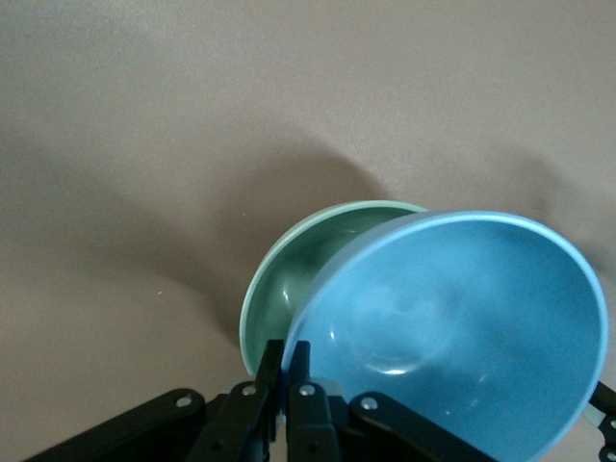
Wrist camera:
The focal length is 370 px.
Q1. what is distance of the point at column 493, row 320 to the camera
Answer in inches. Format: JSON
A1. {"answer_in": 7.3}

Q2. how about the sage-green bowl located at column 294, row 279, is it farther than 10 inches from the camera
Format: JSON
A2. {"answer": false}

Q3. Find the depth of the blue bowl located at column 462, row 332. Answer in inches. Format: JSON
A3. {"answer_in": 7.7}

